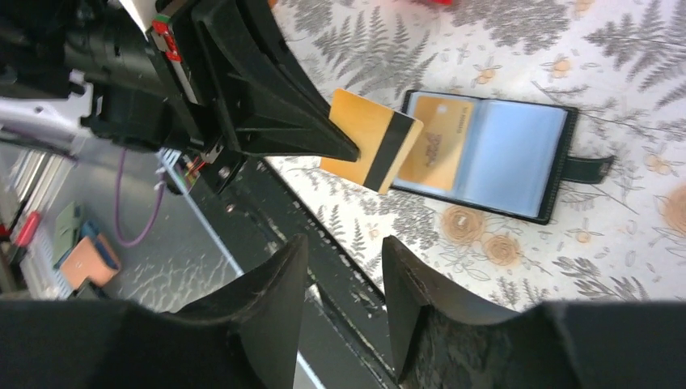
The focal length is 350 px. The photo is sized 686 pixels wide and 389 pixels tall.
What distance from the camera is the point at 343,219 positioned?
0.395 meters

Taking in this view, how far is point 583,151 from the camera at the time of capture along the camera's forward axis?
0.294 m

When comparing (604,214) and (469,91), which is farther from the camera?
(469,91)

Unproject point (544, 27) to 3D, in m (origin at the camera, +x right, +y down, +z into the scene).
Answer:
(0.179, -0.154, 0.314)

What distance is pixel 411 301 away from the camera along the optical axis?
81 millimetres

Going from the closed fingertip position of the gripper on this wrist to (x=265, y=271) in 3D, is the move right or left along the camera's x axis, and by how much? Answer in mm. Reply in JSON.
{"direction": "left", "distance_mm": 22}

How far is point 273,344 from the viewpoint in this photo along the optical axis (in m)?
0.081

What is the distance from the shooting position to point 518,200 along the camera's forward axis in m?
0.305

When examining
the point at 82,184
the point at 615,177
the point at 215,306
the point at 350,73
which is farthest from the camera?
the point at 82,184

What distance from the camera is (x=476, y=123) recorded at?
0.324 metres

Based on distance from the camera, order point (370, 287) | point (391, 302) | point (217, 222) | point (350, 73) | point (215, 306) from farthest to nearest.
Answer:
point (217, 222) → point (350, 73) → point (370, 287) → point (391, 302) → point (215, 306)

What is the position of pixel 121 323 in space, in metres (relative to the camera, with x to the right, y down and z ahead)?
(-0.022, 0.012, 0.033)

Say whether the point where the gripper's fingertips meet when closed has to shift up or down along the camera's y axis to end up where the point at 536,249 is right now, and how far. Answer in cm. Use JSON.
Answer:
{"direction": "down", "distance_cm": 2.6}

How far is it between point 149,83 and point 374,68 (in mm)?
253

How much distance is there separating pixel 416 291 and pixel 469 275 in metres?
0.268

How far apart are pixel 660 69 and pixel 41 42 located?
1.378ft

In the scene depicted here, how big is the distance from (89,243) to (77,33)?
494mm

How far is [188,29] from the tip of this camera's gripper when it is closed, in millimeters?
121

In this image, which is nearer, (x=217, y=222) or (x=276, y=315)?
(x=276, y=315)

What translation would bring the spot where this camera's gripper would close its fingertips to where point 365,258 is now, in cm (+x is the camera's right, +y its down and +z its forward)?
(2.1, 4.7, 22.9)

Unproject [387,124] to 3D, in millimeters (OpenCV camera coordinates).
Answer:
(24, -44, 209)

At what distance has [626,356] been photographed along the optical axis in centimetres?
3.1

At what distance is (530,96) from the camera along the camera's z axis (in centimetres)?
31.6

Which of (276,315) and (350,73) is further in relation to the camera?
(350,73)

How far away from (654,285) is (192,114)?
0.351 meters

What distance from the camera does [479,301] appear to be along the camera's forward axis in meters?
0.078

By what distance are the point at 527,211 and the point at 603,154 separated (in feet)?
0.248
